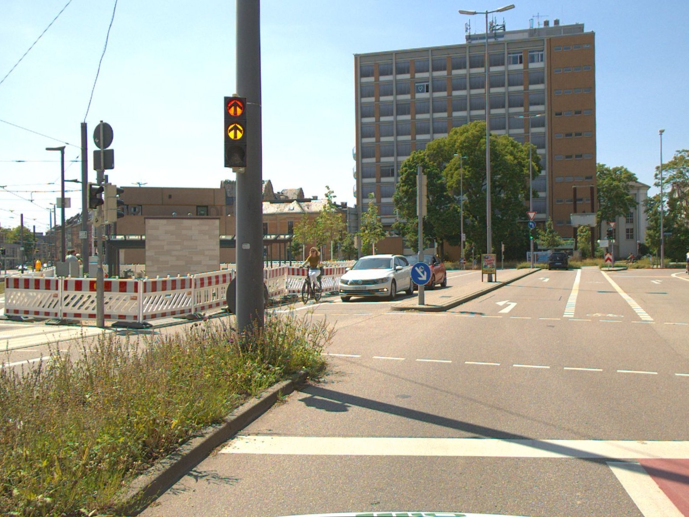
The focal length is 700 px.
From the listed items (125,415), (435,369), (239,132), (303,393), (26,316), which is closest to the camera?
(125,415)

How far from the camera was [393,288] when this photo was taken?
2305 centimetres

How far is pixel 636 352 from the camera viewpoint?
10.9m

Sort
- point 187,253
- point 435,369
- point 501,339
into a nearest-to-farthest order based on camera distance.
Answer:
point 435,369 → point 501,339 → point 187,253

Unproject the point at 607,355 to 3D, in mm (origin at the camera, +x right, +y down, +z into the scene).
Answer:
(4042, 1415, 10531)

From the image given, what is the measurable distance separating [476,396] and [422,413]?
1059 mm

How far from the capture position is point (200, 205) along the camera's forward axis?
209 ft

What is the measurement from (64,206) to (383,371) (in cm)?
1566

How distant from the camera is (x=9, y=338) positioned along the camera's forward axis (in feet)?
47.2

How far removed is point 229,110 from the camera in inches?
325

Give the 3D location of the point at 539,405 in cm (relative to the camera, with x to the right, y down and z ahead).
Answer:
(200, 144, 707)

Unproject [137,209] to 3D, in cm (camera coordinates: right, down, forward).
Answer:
(-1832, -413, 6250)

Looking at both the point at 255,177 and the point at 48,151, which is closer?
the point at 255,177

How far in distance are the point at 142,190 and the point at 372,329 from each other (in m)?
52.0

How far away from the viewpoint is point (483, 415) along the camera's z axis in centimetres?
670

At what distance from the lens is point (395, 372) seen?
357 inches

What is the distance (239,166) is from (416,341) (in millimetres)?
5238

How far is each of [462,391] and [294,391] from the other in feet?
6.12

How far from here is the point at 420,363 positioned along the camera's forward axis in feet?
32.1

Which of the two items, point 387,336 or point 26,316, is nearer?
point 387,336

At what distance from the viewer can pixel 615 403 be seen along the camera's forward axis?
285 inches

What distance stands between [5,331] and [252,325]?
32.1 ft

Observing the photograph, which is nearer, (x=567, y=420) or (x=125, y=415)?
(x=125, y=415)
